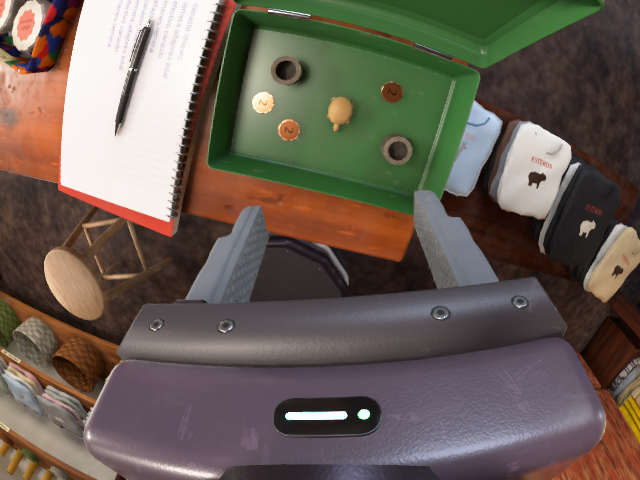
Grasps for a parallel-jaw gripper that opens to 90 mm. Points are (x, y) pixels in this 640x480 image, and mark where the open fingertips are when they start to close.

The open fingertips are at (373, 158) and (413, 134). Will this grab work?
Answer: Yes

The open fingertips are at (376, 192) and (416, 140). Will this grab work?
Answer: No

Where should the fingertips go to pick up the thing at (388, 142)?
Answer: [[378, 164], [411, 131]]

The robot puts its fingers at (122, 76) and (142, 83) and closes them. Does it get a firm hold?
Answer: Yes

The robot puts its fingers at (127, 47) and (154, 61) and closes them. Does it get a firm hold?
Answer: Yes

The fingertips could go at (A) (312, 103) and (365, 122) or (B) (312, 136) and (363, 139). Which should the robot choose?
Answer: A

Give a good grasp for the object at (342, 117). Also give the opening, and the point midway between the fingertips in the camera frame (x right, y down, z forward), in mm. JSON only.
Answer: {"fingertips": [[318, 110], [360, 117]], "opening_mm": 47, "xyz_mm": [22, -137, 334]}

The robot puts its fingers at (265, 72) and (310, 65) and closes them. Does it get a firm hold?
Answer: Yes

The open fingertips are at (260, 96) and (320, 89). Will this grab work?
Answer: No

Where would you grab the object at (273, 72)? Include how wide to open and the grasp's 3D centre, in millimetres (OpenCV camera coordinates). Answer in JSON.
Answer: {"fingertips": [[279, 92], [298, 49]], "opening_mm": 52, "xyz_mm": [-34, -181, 314]}

